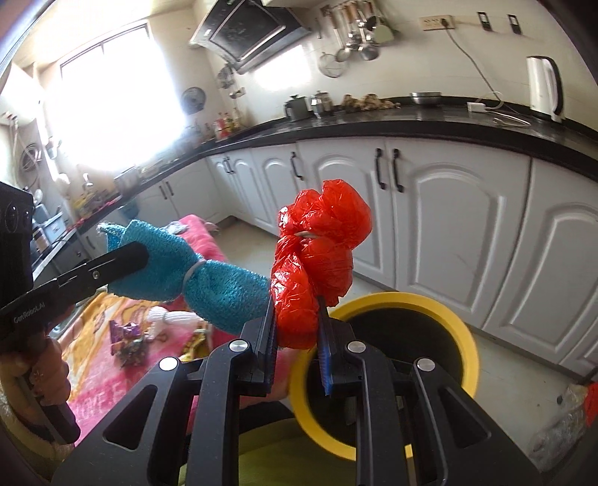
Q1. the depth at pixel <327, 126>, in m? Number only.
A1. 0.644

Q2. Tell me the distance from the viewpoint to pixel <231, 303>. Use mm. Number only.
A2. 149

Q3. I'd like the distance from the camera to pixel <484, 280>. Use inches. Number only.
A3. 19.5

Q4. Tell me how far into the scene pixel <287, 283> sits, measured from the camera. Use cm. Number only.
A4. 10.7

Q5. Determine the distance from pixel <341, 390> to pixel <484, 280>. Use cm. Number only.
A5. 68.4

